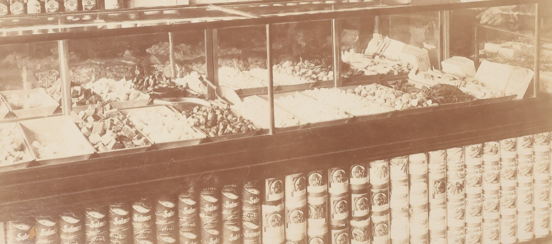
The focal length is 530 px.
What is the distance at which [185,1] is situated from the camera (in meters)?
3.30

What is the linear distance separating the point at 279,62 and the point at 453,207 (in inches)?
50.0

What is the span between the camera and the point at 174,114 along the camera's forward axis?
86.4 inches

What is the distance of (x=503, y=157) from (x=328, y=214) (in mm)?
906

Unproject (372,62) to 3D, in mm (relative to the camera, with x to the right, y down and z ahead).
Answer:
(548, -334, 3029)

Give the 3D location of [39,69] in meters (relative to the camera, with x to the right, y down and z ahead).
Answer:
(-1.18, -0.26, 2.66)

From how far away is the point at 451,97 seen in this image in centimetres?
241

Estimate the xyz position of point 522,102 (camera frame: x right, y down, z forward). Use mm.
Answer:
(1123, -89, 2439)

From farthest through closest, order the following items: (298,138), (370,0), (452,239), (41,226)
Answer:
(370,0) → (452,239) → (298,138) → (41,226)

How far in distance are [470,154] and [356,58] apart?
1007mm

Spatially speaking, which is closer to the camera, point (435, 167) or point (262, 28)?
point (435, 167)

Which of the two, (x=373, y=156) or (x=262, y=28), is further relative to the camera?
(x=262, y=28)

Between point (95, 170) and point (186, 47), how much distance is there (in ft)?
3.92

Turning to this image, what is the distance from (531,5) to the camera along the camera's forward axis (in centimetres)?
247

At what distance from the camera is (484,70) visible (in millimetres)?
2779

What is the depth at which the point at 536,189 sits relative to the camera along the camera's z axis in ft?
8.40

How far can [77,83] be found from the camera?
2.52 m

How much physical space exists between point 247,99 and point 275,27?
935 mm

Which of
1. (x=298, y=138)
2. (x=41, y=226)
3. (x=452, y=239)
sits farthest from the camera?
(x=452, y=239)

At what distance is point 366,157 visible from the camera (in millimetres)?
2130

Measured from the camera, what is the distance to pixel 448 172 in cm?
235

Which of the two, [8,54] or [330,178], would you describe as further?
[8,54]

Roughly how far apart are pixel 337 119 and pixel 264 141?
32 centimetres
